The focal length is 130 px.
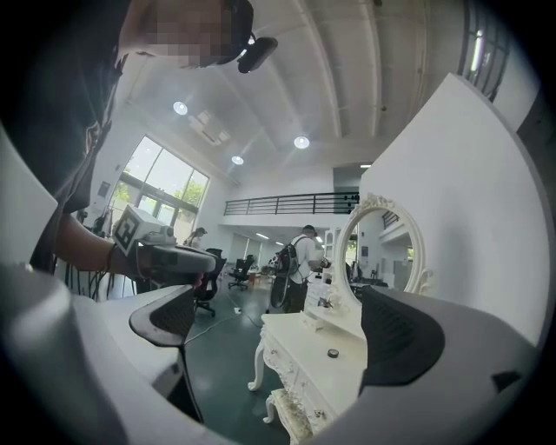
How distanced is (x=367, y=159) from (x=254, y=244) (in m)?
6.514

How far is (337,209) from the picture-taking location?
4629 millimetres

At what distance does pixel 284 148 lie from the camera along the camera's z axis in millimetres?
5120

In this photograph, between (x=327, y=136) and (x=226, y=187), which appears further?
(x=226, y=187)

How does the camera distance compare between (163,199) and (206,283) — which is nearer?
(206,283)

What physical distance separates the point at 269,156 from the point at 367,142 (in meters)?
4.343

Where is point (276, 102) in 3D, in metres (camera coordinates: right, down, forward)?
(-0.036, -3.995, 3.465)

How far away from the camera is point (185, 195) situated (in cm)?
491.4

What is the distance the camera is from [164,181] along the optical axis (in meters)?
4.045

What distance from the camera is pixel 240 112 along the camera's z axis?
372.7 centimetres

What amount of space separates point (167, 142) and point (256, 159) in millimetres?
3938

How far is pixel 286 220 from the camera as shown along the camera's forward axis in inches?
204.19

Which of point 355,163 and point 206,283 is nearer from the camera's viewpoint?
point 206,283

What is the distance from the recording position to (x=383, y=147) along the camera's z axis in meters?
3.994

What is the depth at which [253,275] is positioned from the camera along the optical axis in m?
5.267

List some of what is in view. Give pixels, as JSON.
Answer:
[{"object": "backpack", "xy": [285, 260]}]

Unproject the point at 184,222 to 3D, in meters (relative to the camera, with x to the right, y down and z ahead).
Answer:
(-3.986, 0.065, 4.849)

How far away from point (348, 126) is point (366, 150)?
1.246 metres
